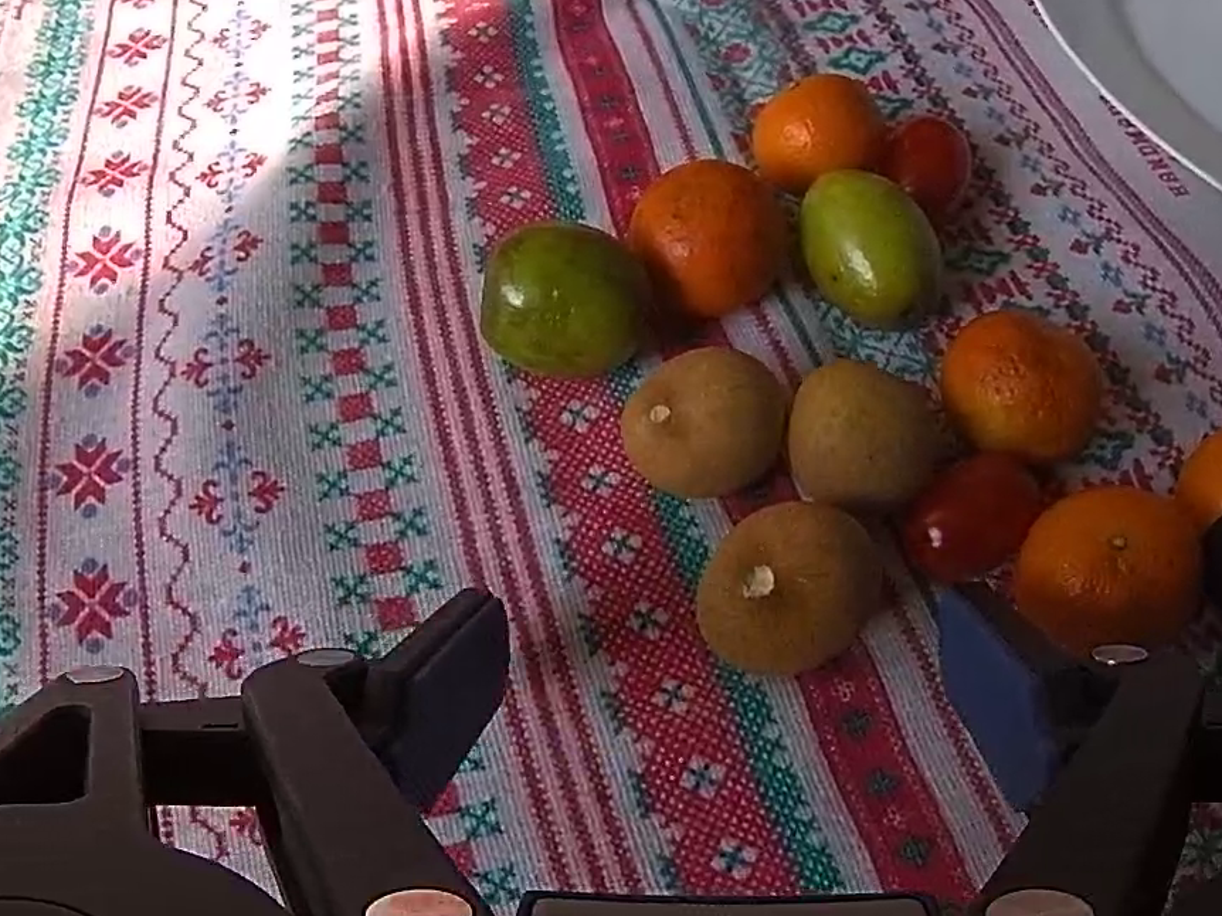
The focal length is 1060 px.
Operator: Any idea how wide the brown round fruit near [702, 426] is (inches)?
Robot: About 1.1 inches.
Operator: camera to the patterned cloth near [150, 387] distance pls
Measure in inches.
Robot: About 7.6 inches.
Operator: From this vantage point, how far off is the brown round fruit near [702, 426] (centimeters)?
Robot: About 17.7 centimeters.
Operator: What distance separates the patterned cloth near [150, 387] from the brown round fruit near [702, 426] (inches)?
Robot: About 4.5 inches.
